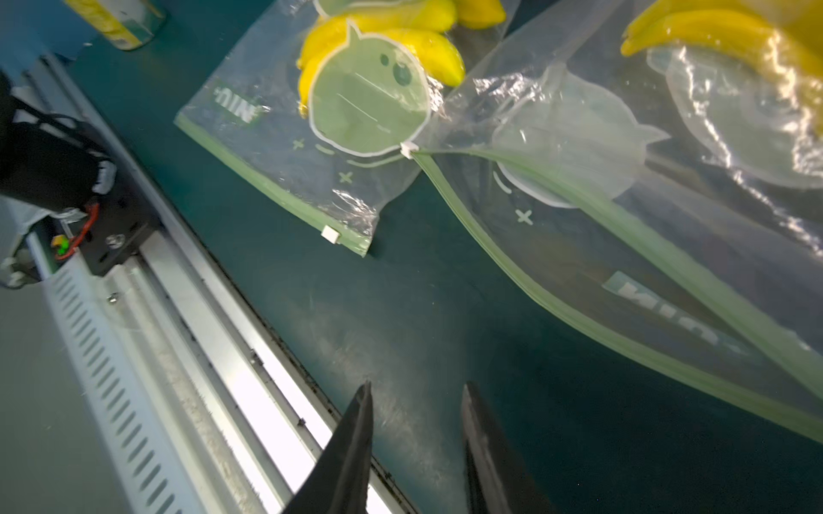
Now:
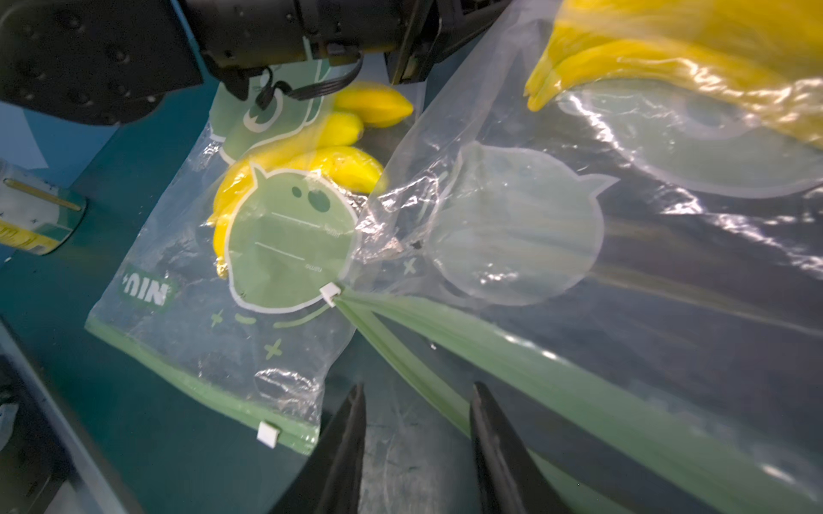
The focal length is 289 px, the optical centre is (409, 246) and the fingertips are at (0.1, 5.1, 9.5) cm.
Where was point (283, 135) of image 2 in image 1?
[382, 3]
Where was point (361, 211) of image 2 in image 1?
[433, 96]
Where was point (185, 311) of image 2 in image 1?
[268, 132]
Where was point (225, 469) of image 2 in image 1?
[289, 251]
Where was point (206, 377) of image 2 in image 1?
[285, 185]
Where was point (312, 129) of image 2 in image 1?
[411, 7]
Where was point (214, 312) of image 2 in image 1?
[296, 139]
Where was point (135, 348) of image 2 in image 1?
[221, 150]
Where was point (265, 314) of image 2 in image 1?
[341, 151]
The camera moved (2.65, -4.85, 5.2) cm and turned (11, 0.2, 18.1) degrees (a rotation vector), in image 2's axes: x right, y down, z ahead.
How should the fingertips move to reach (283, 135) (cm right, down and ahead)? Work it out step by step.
Match in image 1: (382, 3)
Lens distortion: small, but non-square pixels can throw off triangulation
Depth: about 22.3 cm
Right of the camera: about -9.7 cm
Down from the camera: about -8.0 cm
Offset = (right, down, depth) - fingertips = (-9.7, -8.0, 22.3) - (0.1, 5.1, 9.5) = (-9.8, -13.1, 12.8) cm
Between the fingers? no
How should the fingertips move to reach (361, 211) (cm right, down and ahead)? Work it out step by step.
Match in image 1: (433, 96)
Lens distortion: small, but non-square pixels can throw off triangulation
Depth: about 20.0 cm
Right of the camera = (x - centre x) * depth / focal length = (361 - 409) * 20.0 / 289 = -3.3 cm
Down from the camera = (y - centre y) * depth / focal length = (211 - 246) * 20.0 / 289 = -2.4 cm
Offset = (right, down, depth) - fingertips = (-3.3, -2.4, 20.0) - (0.1, 5.1, 9.5) = (-3.4, -7.5, 10.5) cm
Between the fingers? no
